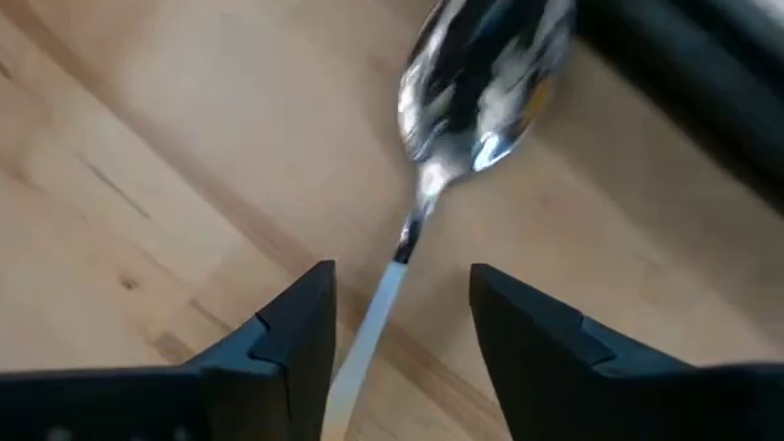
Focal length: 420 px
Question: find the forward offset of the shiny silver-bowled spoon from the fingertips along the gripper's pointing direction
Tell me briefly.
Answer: 0.8 cm.

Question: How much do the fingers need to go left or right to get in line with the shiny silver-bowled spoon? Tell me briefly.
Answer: From here, 1.6 cm to the right.

